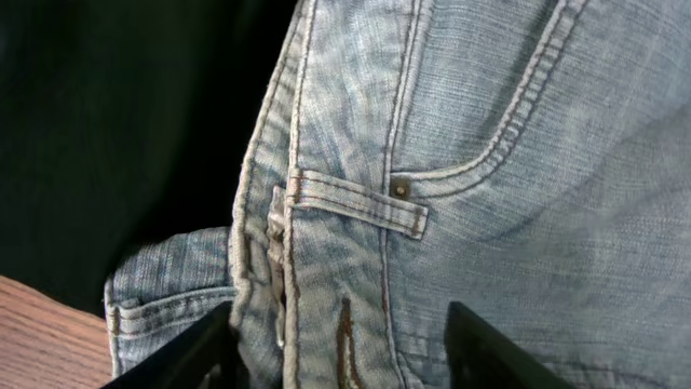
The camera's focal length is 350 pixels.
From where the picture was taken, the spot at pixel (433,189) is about 128 millimetres away.
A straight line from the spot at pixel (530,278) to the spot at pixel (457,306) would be 53 millimetres long.
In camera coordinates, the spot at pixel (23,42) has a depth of 117 millimetres.
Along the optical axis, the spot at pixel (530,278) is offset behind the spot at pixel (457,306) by 36 millimetres.
